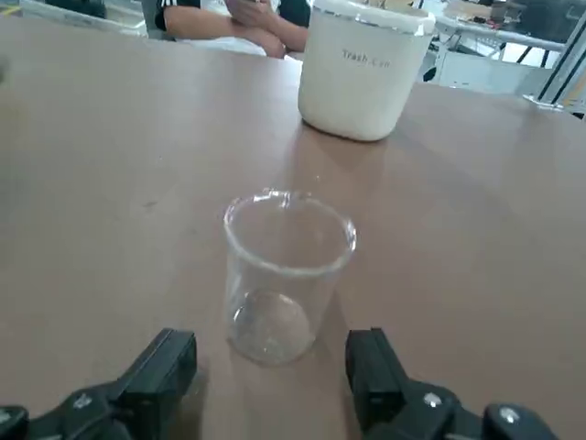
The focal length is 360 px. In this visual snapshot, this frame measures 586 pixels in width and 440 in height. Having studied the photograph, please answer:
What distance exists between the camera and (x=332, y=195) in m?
0.317

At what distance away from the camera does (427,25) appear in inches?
13.39

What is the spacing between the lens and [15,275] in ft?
0.636

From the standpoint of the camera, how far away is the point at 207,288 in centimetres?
21.1

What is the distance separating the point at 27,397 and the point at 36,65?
1.436 feet

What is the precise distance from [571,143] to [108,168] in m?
0.672

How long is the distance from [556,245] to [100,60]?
1.919 ft

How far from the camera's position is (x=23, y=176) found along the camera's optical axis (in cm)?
26.1

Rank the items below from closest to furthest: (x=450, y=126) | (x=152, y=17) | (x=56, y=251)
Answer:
(x=56, y=251)
(x=450, y=126)
(x=152, y=17)

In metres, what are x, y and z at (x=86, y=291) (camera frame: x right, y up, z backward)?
(-0.115, -0.038, -0.194)

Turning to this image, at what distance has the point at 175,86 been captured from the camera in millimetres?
458

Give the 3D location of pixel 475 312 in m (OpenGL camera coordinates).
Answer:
(0.120, -0.059, -0.234)

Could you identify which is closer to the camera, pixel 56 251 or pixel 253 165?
pixel 56 251

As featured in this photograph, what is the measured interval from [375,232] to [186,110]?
26.3 centimetres

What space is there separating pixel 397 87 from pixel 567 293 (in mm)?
248

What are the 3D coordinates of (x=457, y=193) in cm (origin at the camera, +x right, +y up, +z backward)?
(16.6, 3.1, -36.3)

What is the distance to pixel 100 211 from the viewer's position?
0.809 ft

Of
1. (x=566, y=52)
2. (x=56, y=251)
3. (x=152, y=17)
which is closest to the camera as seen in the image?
(x=56, y=251)

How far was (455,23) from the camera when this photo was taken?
6.589ft

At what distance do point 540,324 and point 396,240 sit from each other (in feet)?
0.362

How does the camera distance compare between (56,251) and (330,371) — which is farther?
(56,251)

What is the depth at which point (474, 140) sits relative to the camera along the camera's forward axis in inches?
19.65
